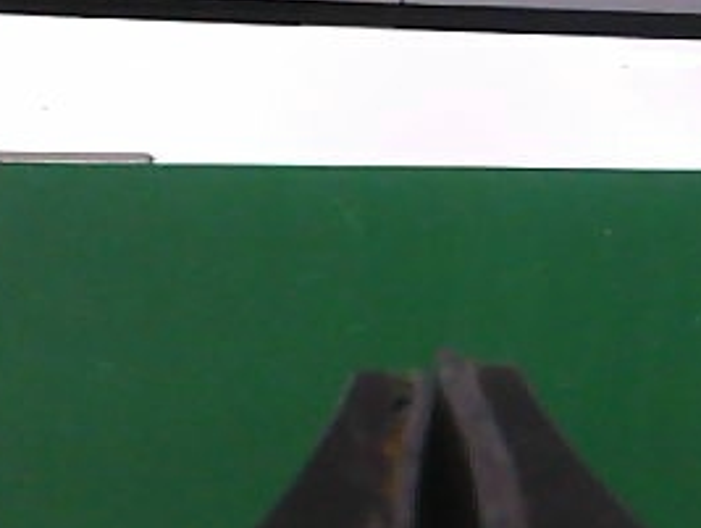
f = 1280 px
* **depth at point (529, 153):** 536 millimeters.
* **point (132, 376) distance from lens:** 348 millimeters.
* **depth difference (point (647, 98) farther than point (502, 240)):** 173 millimeters.
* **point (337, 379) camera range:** 353 millimeters.
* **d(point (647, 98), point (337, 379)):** 276 millimeters.
